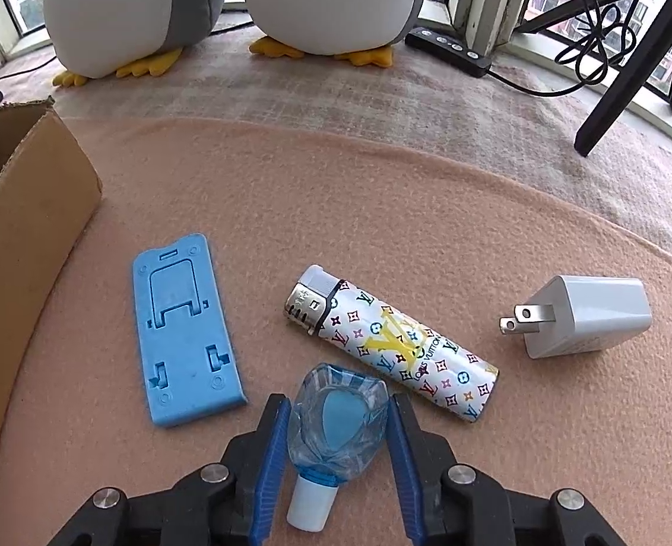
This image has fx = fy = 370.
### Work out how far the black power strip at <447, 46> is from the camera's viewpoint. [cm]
roughly 23.3 cm

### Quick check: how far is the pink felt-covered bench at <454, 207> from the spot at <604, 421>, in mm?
roughly 120 mm

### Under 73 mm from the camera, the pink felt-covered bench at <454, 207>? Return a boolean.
false

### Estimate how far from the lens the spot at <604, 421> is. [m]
roughly 0.117 m

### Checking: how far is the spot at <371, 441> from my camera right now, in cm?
roughly 10.4 cm

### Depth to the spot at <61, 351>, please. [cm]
roughly 12.9 cm

